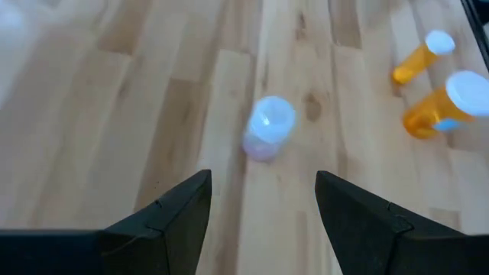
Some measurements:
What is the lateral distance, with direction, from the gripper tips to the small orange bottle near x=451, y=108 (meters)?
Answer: About 0.175 m to the right.
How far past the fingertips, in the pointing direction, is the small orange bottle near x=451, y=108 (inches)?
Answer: 4.8 in along the approach axis.
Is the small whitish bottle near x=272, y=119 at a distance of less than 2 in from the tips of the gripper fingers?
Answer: no
